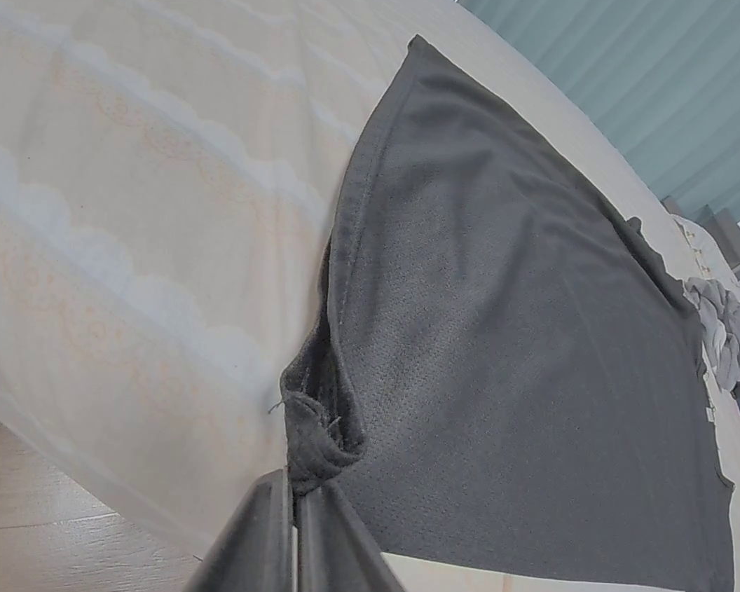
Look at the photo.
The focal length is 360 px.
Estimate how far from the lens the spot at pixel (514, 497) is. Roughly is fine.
0.15m
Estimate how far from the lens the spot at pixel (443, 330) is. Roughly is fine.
0.15m
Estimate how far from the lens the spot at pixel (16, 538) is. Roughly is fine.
0.23m
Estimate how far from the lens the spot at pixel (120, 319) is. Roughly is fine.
0.09m
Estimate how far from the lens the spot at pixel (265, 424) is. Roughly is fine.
0.10m
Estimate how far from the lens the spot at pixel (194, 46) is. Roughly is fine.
0.16m
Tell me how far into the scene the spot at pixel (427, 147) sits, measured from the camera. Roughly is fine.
0.22m
